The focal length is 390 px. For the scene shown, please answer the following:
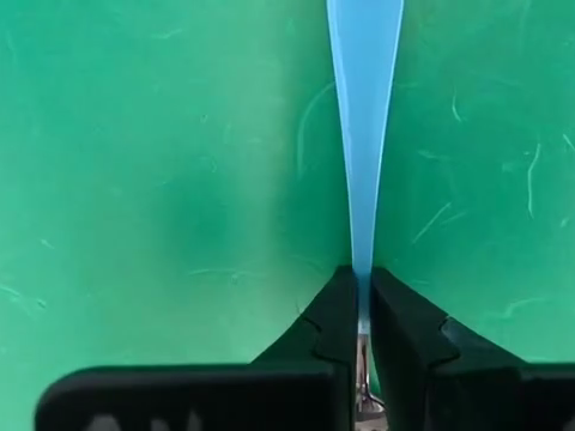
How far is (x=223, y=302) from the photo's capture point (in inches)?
3.76

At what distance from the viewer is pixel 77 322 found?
4.03 inches

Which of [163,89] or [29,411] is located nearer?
[163,89]

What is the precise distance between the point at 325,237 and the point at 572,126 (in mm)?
59

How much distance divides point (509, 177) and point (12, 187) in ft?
0.364

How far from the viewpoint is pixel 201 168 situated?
8.6 centimetres

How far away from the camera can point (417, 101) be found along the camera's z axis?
80 mm

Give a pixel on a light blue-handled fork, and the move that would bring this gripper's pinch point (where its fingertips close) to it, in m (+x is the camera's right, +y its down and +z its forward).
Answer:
(365, 109), offset (-0.005, -0.042, -0.027)

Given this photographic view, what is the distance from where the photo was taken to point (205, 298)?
96 mm

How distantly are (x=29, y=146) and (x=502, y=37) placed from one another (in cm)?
10.2

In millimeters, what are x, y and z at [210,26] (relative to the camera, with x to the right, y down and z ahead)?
(-15, -36, 77)

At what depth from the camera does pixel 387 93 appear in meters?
0.079

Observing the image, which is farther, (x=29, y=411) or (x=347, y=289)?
(x=29, y=411)

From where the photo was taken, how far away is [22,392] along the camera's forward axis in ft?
0.370

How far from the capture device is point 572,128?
0.252ft

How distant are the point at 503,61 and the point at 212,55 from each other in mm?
59

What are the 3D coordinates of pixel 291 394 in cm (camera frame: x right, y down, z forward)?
(0.0, 1.6, 3.5)
